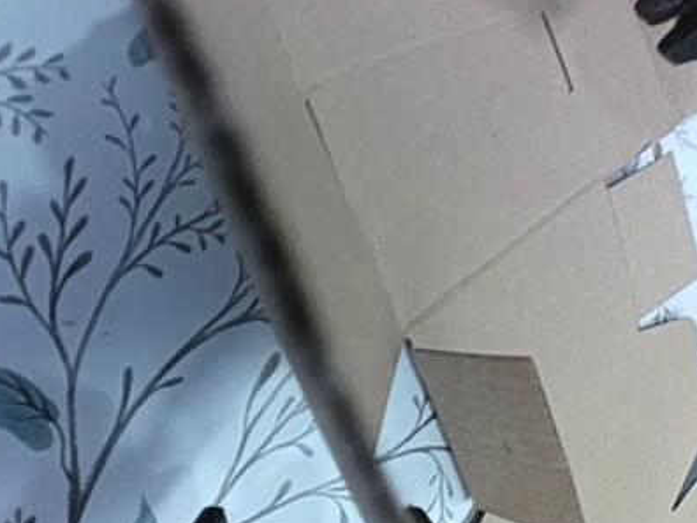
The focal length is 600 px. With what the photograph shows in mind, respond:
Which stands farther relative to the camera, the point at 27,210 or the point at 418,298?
the point at 418,298

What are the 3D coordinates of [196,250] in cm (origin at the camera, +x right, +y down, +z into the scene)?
(-3.2, -0.2, 12.2)

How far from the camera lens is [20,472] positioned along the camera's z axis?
9.9cm

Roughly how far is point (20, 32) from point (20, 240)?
1.64 inches

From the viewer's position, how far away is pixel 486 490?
0.158m

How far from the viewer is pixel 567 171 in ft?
0.641

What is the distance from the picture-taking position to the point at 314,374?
137 mm

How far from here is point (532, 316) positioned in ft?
0.589

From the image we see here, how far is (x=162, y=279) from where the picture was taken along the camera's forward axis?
0.385ft

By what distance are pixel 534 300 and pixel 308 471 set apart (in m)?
0.089

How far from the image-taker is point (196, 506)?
0.119 metres

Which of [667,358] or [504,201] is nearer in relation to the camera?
[504,201]

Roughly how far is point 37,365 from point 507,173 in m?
0.139

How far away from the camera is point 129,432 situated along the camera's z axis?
11.2 cm

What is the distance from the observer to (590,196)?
203mm

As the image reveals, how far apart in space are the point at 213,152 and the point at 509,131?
0.097 m

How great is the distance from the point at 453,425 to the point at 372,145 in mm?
76

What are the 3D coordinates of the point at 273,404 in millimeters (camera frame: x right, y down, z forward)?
(-16, 32, 131)

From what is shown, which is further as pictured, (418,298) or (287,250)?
(418,298)

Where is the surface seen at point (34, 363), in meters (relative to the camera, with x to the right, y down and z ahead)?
(-0.059, 0.020, 0.102)

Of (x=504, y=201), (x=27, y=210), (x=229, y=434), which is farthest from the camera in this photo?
(x=504, y=201)

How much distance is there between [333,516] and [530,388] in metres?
0.057

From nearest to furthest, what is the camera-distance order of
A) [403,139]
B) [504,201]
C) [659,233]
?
[403,139] < [504,201] < [659,233]
